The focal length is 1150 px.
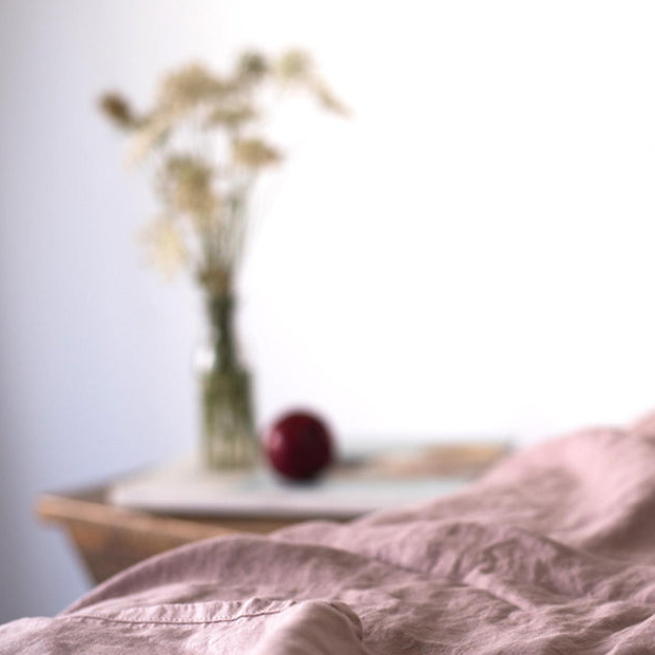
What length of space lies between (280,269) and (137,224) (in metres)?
0.33

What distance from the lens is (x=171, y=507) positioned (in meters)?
1.29

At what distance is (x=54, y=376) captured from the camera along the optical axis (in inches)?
85.7

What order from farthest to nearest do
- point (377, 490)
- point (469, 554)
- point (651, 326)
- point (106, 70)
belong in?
point (106, 70) > point (651, 326) > point (377, 490) > point (469, 554)

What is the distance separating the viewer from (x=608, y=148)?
1.54 m

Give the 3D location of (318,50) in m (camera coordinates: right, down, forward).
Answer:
(-0.01, -0.43, 1.77)

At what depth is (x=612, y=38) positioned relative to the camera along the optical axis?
1.50 metres

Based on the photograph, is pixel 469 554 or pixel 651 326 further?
pixel 651 326

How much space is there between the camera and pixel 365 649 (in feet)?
1.37

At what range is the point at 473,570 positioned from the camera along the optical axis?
0.58 metres

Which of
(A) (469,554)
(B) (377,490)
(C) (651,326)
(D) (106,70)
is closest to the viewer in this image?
(A) (469,554)

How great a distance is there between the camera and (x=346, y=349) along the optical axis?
5.95 ft

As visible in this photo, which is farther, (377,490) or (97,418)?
(97,418)

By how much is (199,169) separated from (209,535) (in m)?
0.46

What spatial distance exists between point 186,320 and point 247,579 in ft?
4.77

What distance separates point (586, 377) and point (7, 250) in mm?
1158

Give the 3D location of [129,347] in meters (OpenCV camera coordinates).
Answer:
(-0.36, 0.04, 2.07)

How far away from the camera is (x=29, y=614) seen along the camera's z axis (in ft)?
7.27

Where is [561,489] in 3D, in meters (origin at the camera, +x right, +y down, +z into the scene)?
(0.16, 0.11, 0.80)

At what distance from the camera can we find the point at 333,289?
1809mm

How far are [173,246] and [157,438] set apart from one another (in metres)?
0.70

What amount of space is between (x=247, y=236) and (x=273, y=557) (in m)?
1.31

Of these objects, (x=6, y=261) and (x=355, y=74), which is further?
(x=6, y=261)
